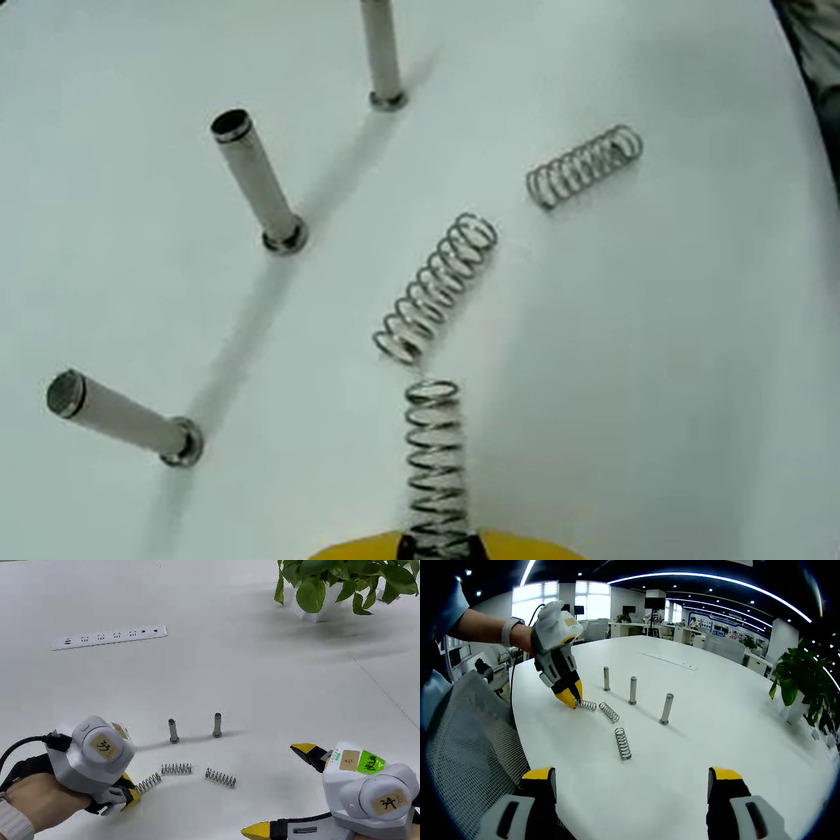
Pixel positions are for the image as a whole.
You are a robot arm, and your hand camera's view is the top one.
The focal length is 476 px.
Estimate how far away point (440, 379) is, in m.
0.143
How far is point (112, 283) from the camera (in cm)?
16.4
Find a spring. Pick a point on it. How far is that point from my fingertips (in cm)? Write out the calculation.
Where the fingertips would meet: pixel (447, 535), depth ≈ 11.6 cm
Spring: pixel (437, 460), depth ≈ 13.3 cm
Forward = object depth − fingertip depth = 13.3 − 11.6 = 1.7 cm
Right of the fingertips ≈ -0.2 cm
Down from the fingertips ≈ -1.6 cm
Total distance = √(forward² + right² + down²) = √(1.7² + (-0.2)² + (-1.6)²) = 2.3 cm
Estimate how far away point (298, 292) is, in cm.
15.8
